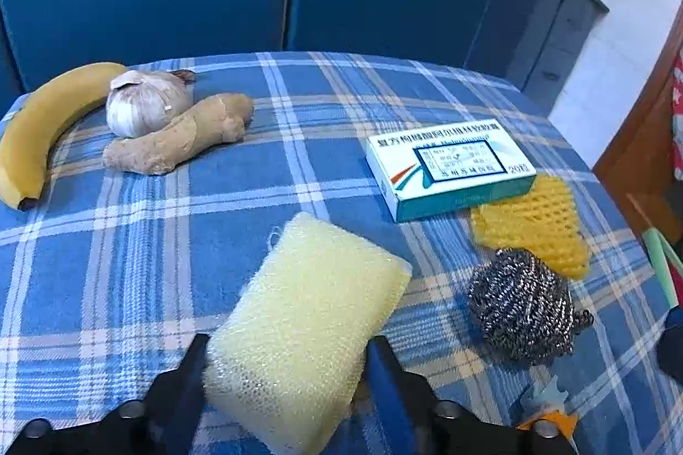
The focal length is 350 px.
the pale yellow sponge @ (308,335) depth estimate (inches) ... 4.2
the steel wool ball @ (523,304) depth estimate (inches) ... 4.3
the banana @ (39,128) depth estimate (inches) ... 6.4
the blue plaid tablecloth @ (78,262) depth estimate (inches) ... 5.5
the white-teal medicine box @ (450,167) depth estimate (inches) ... 6.4
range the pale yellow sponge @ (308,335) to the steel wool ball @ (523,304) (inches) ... 3.3
